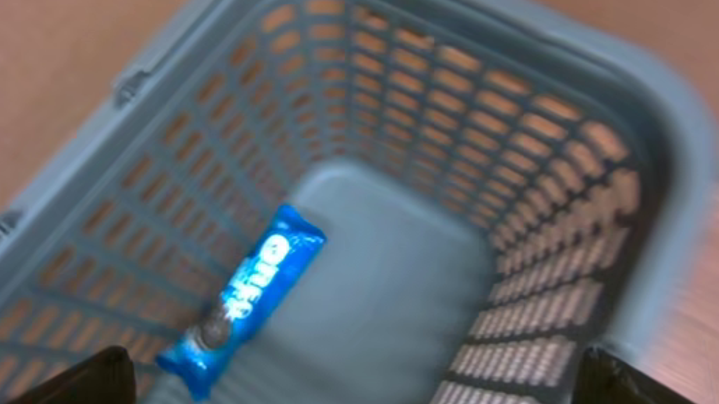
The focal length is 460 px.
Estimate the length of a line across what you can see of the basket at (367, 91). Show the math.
Actual size ≈ 34.1 cm
Edge pixels: (9, 211), (707, 211)
Size in the image = 707 − 9 = 698 px
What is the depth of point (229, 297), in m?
0.437
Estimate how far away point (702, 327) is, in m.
0.456
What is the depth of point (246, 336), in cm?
43.7
